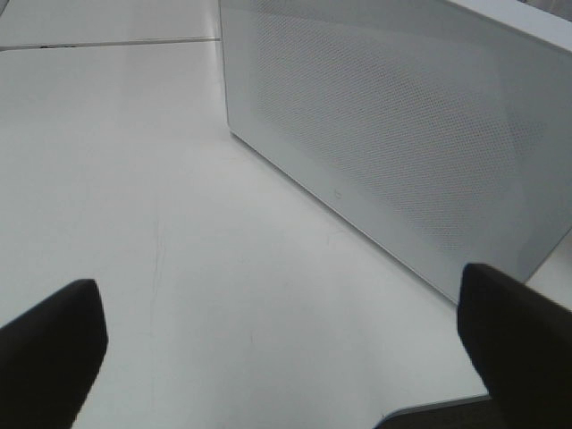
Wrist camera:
**Question:** Do you know how far the fingertips are from the white microwave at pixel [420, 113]? Tell me briefly.
**Answer:** Close to 23.8 cm.

